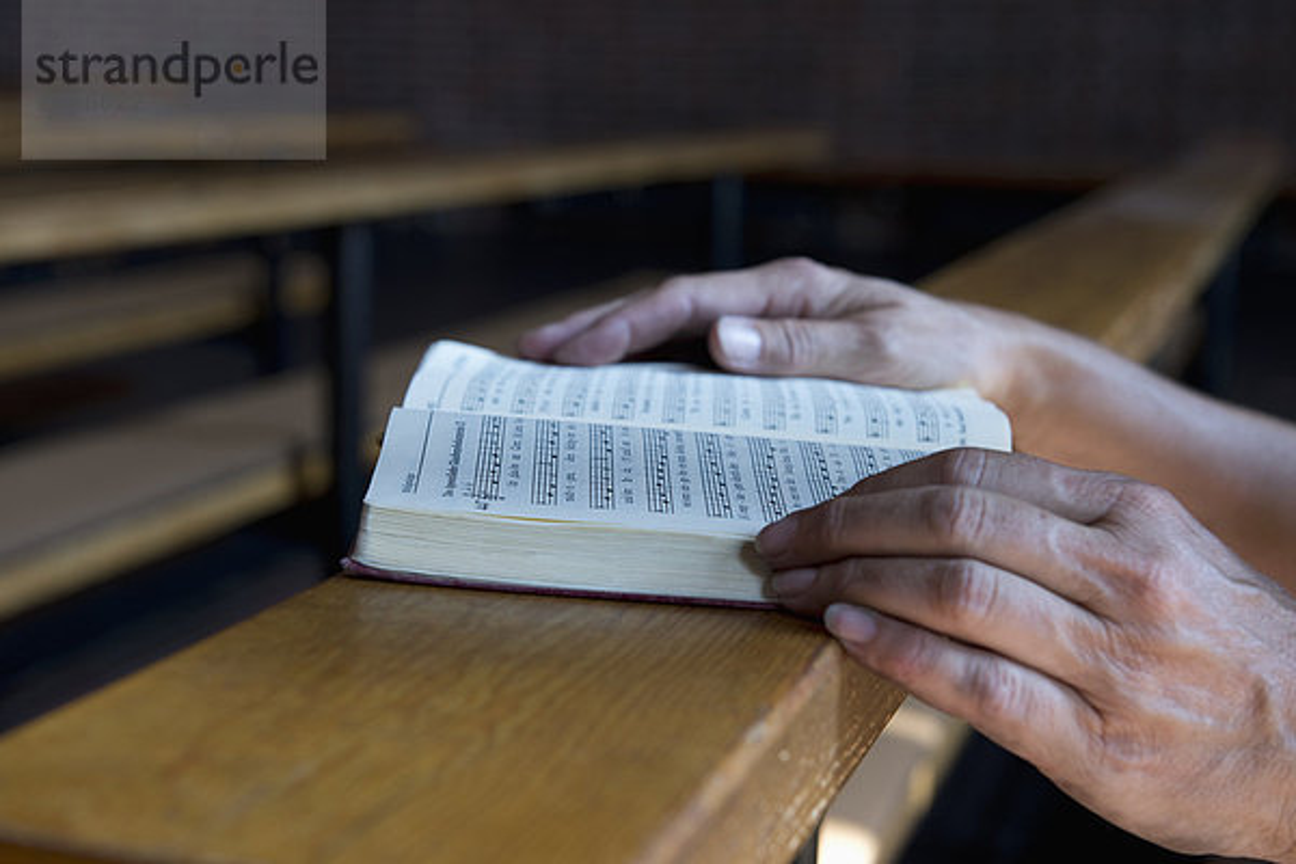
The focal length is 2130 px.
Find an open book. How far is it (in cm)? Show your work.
Pixel: (627, 471)
Edges: (368, 497), (1009, 433)
Size in the image = √((1009 − 368)² + (497 − 433)²) = 644 px
Actual size ≈ 18.5 cm
Depth = focal length × actual size / size in the image = 2130 × 18.5 / 644 = 61.2 cm
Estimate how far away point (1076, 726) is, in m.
0.546
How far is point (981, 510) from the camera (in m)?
0.541
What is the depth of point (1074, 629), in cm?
53.9
